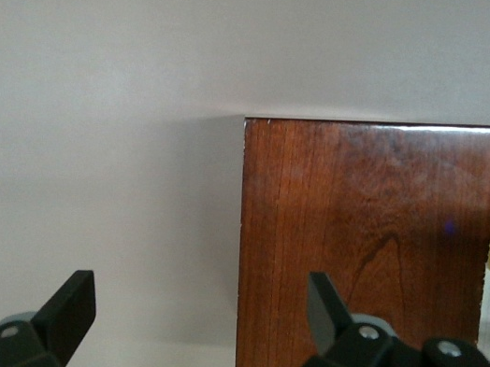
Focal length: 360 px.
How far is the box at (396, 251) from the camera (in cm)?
37.3
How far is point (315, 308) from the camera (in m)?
0.137
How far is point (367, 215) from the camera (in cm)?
37.5
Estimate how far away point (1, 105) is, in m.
0.607
